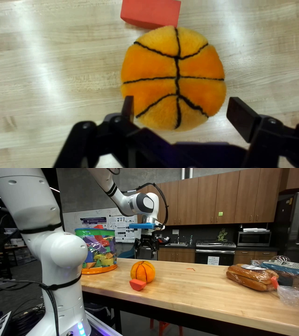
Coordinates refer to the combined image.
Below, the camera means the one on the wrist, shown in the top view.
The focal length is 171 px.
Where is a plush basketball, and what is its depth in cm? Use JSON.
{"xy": [172, 72], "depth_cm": 18.1}
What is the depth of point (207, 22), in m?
0.280
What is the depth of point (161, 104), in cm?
18.6
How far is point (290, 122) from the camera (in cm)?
30.6
